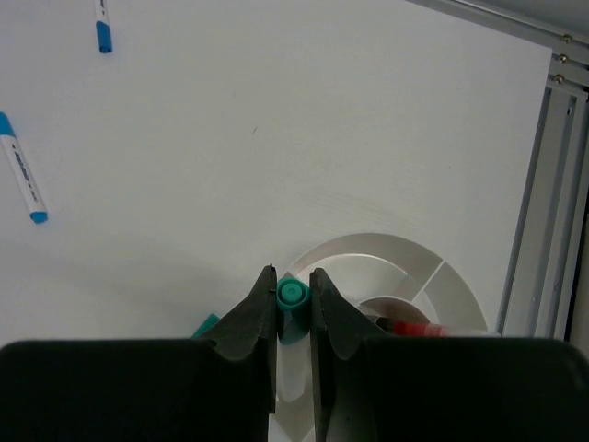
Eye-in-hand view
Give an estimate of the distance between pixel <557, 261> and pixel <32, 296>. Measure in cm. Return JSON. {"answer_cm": 48.6}
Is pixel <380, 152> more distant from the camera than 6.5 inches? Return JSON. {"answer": true}
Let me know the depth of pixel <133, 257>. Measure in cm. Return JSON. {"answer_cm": 32.0}
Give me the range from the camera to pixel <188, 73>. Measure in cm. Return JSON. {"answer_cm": 36.9}
